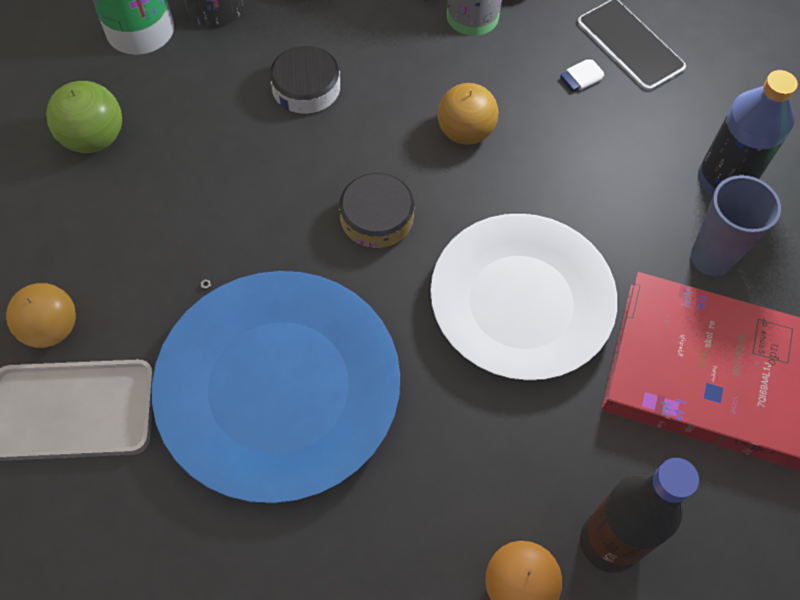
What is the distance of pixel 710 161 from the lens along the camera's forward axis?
3.395ft

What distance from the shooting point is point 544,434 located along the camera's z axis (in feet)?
3.045

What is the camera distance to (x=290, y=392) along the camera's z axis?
94.1 cm

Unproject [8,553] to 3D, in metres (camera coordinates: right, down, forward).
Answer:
(-0.379, 0.245, 0.867)

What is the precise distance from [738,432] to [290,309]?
482mm

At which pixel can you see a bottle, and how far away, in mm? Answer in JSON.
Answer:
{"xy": [750, 132], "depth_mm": 954}

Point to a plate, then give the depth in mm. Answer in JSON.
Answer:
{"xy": [524, 296], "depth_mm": 995}

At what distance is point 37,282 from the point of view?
1000 mm

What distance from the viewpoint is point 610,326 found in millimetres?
958

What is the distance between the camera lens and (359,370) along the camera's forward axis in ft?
3.113

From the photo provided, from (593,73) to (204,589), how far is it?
75.9 cm

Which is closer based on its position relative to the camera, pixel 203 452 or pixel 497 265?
pixel 203 452

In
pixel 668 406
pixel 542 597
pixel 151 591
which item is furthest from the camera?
pixel 668 406

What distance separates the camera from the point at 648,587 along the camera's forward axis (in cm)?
86.0

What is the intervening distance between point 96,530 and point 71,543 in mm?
26

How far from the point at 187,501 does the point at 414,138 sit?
503 mm

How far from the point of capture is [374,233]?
996 millimetres

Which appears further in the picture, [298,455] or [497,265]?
[497,265]

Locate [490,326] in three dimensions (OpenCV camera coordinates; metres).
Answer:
(0.099, 0.029, 0.978)
